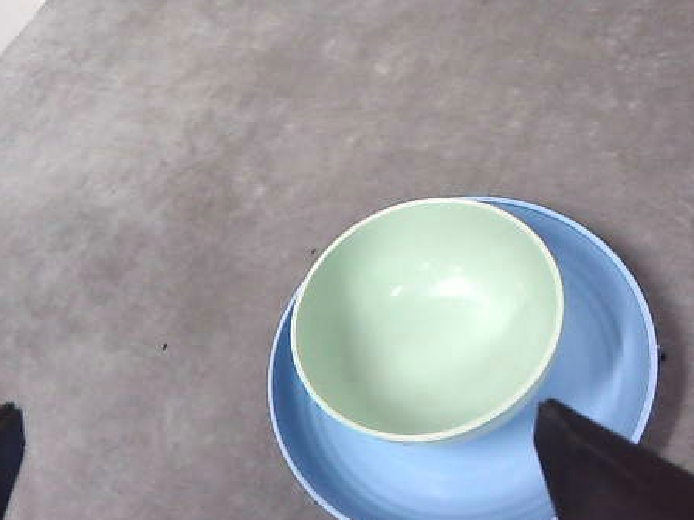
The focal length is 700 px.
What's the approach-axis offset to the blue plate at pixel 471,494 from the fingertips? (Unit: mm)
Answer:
171 millimetres or so.
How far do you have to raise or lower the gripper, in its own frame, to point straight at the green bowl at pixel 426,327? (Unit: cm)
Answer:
The up/down move of the end effector in its own frame that lines it up with the green bowl at pixel 426,327 is 11.0 centimetres down.
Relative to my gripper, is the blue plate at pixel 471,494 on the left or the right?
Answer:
From what I can see, right.
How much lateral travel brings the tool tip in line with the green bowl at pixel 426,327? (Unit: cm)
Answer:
Just about 8.4 centimetres to the right.
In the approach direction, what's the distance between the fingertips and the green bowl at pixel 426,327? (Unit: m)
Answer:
0.252 metres from the fingertips.
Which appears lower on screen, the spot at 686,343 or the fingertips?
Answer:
The fingertips are lower in the image.
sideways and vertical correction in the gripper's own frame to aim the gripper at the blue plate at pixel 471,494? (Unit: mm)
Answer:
Shift 93 millimetres to the right and 159 millimetres down.
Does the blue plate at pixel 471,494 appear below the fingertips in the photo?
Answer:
Yes.
